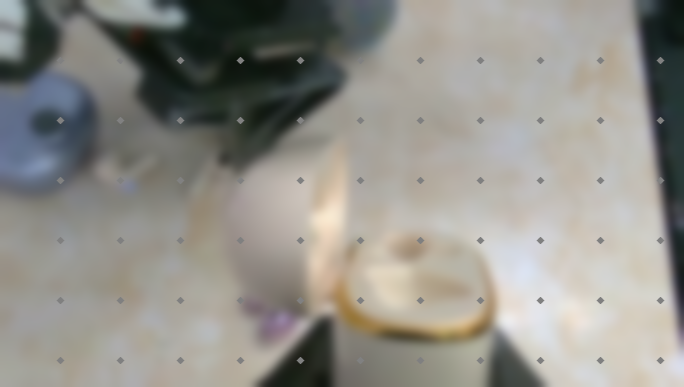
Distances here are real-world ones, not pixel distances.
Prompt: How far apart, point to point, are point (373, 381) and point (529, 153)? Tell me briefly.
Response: 13 in or so.

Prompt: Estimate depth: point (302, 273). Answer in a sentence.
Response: Point (302, 273) sits about 4 in away.

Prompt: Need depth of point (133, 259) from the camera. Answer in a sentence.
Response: It's about 14 in away.

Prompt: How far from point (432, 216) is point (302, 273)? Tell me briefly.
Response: Best guess: 12 in.

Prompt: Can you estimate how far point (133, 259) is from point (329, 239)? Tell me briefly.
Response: Approximately 11 in.

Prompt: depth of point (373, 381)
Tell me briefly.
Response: Depth: 4 in.

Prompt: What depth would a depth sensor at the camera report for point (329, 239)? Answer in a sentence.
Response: It's 4 in away.

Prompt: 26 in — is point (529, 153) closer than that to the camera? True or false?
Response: true

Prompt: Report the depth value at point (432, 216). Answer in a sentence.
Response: I'd estimate 15 in.

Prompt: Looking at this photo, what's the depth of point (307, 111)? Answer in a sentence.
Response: It's about 14 in away.

